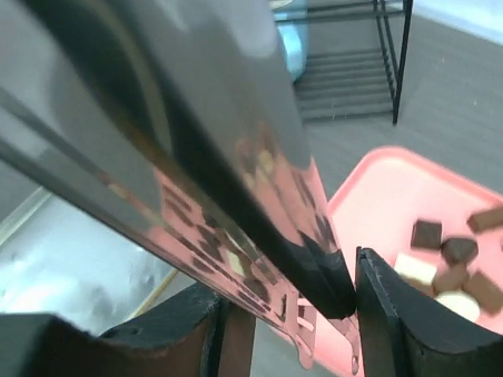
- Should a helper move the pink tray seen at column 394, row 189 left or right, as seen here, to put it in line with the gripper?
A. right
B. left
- B.
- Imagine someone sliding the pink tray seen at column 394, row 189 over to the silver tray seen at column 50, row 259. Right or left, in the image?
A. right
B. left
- B.
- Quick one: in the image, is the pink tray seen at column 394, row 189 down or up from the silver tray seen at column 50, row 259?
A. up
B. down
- A.
